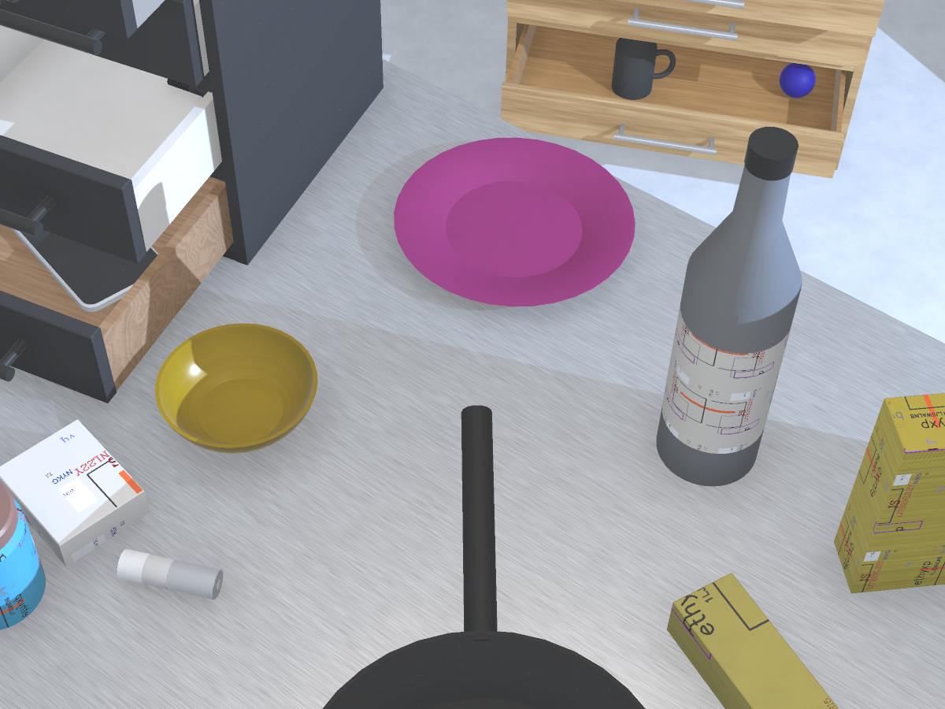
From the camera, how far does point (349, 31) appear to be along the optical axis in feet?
4.258

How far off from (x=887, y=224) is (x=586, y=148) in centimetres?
54.0

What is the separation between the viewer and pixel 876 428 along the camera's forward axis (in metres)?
0.987

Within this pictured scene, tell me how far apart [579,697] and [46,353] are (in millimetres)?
470

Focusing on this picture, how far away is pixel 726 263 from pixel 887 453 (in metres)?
0.159

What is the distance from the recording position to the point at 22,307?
3.635ft

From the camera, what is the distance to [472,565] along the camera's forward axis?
1.012 metres

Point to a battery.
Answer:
(169, 573)

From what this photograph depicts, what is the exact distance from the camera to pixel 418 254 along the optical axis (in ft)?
4.112

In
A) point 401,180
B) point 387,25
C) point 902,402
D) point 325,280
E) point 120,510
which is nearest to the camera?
point 902,402

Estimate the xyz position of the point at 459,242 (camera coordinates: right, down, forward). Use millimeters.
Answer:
(-11, -94, 1277)

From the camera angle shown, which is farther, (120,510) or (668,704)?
(120,510)

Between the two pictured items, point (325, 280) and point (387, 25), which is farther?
point (387, 25)

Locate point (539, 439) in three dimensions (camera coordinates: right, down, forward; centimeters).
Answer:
(5.1, 6.4, 114.8)

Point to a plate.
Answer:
(514, 221)

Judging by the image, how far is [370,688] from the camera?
97.1 cm

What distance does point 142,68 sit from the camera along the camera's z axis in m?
1.123

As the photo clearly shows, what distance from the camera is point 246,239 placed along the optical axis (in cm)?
124.1

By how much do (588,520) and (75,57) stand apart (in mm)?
582
